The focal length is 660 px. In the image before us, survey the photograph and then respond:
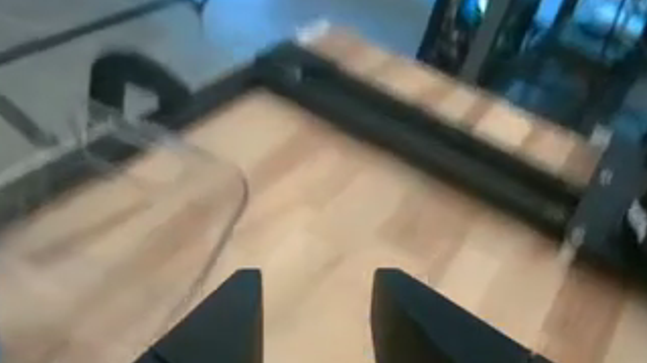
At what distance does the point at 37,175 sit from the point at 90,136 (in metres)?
0.058

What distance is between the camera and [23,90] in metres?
1.924

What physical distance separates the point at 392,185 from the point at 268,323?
19.1 cm

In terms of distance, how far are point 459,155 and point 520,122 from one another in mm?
132

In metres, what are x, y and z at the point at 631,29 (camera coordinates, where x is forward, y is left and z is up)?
(2.681, -1.209, 0.602)

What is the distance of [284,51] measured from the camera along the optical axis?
0.658 meters

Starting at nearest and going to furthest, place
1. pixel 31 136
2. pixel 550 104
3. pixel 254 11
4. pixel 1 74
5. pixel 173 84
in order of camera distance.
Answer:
pixel 173 84
pixel 31 136
pixel 1 74
pixel 550 104
pixel 254 11

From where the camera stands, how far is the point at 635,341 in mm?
469

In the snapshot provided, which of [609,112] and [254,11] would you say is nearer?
[609,112]

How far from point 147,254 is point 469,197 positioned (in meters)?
0.276

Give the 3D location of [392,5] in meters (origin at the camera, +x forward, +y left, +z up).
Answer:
(2.983, -0.303, 0.795)

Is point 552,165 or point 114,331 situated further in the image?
point 552,165

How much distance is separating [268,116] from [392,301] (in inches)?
19.89

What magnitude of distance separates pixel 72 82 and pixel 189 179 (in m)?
1.712

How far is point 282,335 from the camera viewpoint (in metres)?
0.400

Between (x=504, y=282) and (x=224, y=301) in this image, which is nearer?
(x=224, y=301)

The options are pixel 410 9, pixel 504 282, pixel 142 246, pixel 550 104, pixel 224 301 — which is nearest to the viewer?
pixel 224 301

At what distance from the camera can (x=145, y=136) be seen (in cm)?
50.9

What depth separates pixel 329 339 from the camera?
1.335ft

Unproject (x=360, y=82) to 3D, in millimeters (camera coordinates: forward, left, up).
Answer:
(641, -34, 96)

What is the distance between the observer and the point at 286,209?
495mm

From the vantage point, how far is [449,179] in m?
0.568

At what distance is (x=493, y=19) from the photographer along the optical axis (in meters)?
1.767
